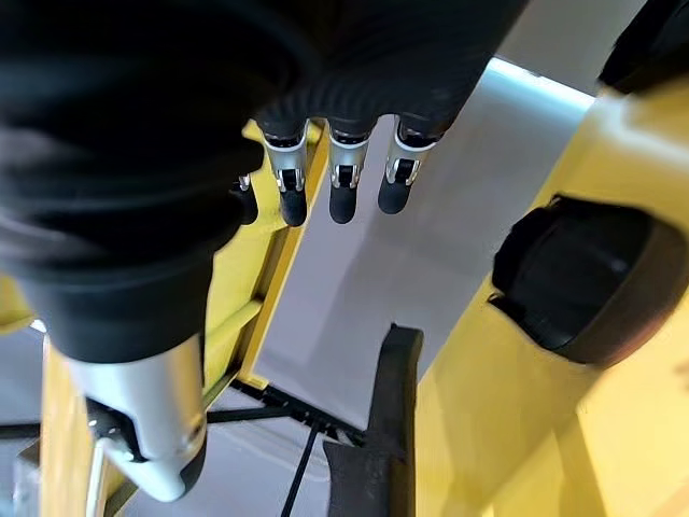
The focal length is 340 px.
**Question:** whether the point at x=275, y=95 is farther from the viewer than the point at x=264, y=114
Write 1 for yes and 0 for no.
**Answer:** 0

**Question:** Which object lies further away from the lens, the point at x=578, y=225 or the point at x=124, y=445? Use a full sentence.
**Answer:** Between the point at x=578, y=225 and the point at x=124, y=445, the object deeper in the scene is the point at x=578, y=225.

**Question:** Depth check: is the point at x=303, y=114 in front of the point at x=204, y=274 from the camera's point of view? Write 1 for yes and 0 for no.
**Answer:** 0

